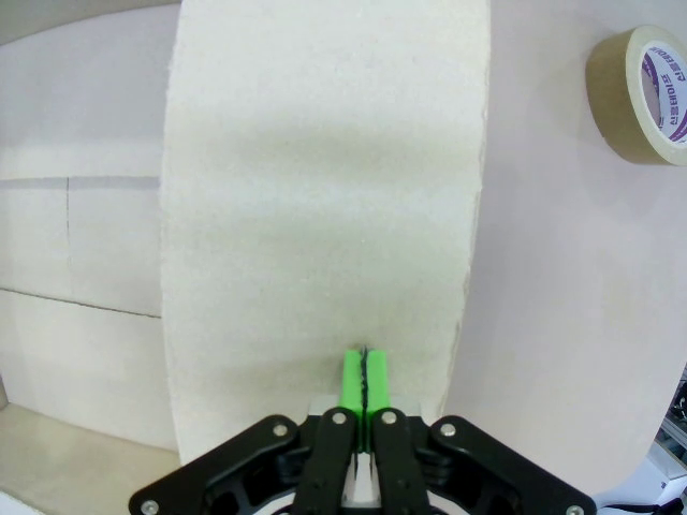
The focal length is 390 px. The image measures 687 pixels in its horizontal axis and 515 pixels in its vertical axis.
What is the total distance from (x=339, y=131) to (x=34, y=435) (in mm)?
357

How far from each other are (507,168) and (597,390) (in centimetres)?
22.5

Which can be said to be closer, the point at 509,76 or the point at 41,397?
the point at 509,76

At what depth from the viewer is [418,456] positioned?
0.297 ft

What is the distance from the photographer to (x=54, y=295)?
0.795ft

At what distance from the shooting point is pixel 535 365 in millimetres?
276

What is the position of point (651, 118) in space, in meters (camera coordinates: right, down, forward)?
(0.212, -0.102, 0.188)

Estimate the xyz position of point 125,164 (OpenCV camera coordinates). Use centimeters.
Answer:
(-14.9, -6.9, 22.6)

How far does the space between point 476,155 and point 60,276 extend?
29.3 cm

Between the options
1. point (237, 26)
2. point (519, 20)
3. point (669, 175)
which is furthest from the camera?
point (669, 175)

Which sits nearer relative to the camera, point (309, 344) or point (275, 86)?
point (275, 86)

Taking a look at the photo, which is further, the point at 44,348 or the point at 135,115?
the point at 44,348

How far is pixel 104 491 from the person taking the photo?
0.698 feet

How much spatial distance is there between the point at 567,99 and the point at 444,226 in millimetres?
193

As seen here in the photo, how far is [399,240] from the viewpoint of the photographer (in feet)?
0.454

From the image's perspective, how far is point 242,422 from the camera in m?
0.159

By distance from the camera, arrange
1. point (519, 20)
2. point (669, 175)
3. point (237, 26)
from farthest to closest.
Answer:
point (669, 175), point (519, 20), point (237, 26)

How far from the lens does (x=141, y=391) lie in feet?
0.862

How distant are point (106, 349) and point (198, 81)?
22.6 centimetres

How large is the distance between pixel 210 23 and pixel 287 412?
6.45 inches

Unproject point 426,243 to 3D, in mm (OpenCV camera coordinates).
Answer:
(31, -9, 138)

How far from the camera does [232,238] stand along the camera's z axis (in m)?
0.139

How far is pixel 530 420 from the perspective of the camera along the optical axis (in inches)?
11.39
